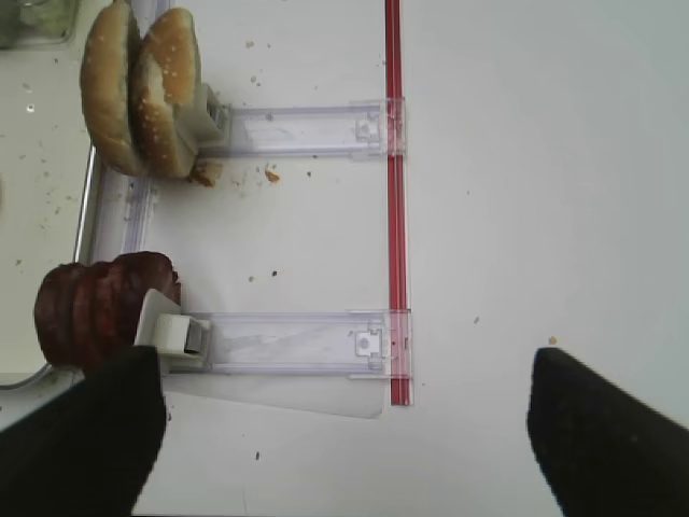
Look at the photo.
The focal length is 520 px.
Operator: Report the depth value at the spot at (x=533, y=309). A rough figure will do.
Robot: ~303mm
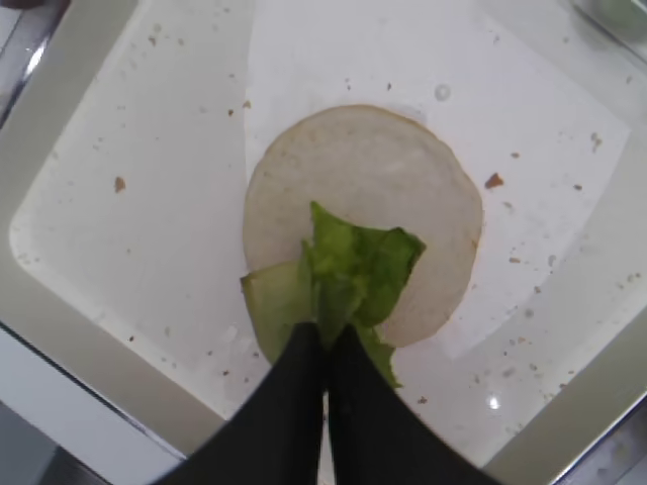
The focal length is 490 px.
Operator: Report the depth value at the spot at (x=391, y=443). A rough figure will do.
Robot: ~71mm
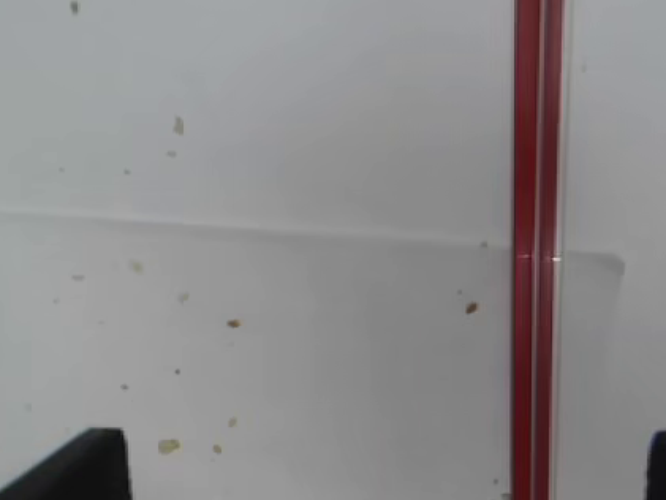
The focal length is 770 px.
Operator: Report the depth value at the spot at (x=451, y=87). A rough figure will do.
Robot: ~178mm
